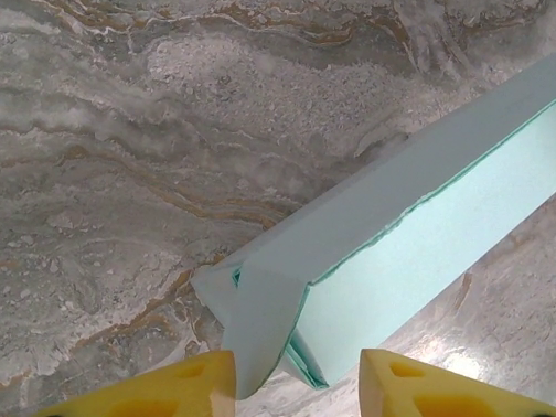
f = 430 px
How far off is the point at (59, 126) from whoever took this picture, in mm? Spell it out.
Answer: two hundred thirteen millimetres
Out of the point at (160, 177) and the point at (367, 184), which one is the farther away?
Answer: the point at (160, 177)
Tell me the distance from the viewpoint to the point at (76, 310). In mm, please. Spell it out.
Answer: one hundred ninety-eight millimetres
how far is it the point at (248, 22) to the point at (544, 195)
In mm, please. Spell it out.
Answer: one hundred eighty-three millimetres
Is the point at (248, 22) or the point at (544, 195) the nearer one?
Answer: the point at (544, 195)
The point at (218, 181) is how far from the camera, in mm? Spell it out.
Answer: two hundred twenty-eight millimetres
